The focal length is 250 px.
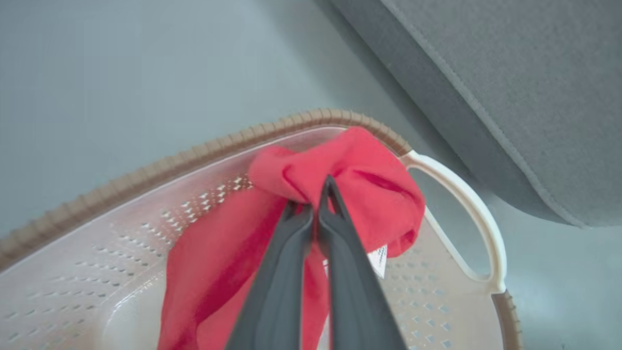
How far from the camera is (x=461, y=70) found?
0.316 m

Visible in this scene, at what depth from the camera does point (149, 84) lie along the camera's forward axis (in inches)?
11.09

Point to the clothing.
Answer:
(358, 176)

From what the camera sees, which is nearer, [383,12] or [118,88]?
[118,88]

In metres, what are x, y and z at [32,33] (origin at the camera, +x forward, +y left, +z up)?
(0.238, 0.293, 0.148)

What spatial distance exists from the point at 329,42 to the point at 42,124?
0.371 meters

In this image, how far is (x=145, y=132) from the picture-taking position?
0.266m

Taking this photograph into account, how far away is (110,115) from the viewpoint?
25.5 centimetres

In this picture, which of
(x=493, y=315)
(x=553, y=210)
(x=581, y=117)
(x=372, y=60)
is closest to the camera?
(x=493, y=315)

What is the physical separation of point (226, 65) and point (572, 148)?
414 millimetres

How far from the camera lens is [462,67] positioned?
12.35 inches

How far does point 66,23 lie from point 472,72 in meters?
0.476

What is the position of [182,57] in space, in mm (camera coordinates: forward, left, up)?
(304, 159, 146)

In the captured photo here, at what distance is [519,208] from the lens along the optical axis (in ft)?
1.246

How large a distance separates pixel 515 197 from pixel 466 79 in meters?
0.189

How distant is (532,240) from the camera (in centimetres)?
43.7

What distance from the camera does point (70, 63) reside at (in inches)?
9.78

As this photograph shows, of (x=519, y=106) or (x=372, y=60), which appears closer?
(x=519, y=106)
